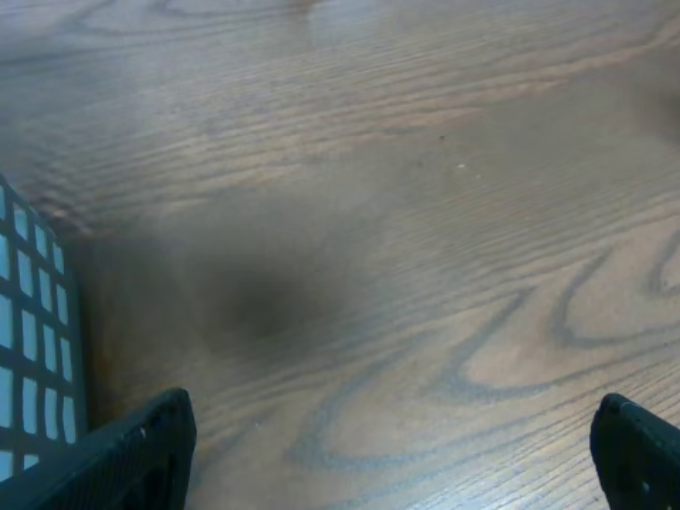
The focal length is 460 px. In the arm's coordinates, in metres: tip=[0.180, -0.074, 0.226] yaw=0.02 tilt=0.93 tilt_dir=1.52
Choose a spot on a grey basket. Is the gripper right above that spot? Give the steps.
Grey basket: at (13, 401)
Going straight down, the gripper lands at: (362, 465)
Gap right in the picture ≈ -0.159 m
Gap up in the picture ≈ 0.020 m
Picture right, in the arm's axes = (cos(yaw), sin(yaw)) = (cos(0.02), sin(0.02)) = (1.000, 0.020)
Picture up, in the arm's axes = (-sin(yaw), cos(yaw)) = (-0.020, 1.000)
Move = gap right * picture right + gap up * picture up = -0.159 * (1.000, 0.020) + 0.020 * (-0.020, 1.000) = (-0.159, 0.017) m
Goal = tip + move = (0.180, -0.074) + (-0.159, 0.017) = (0.021, -0.057) m
Length of the move = sqrt((-0.159)^2 + 0.017^2) = 0.160 m
Lined up (within 0.02 m)? 0.160 >= 0.02, so no
